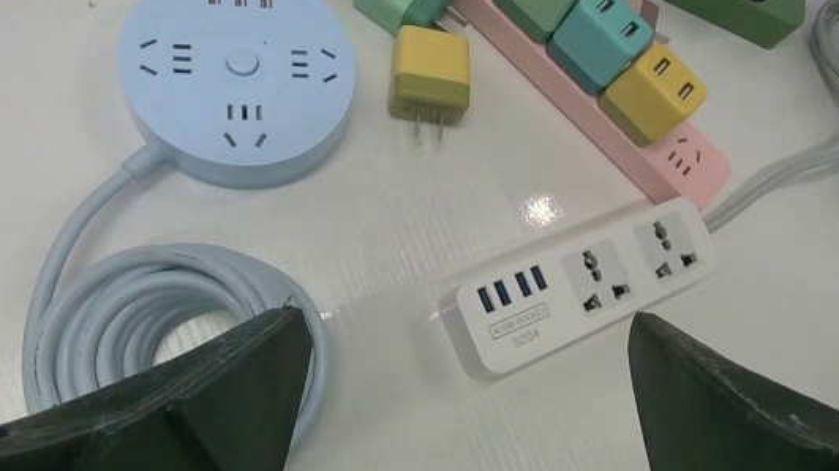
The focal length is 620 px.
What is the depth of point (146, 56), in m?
0.280
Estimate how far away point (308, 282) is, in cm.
30.7
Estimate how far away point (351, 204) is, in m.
0.323
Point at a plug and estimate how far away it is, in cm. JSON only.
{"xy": [602, 33], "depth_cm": 31.4}
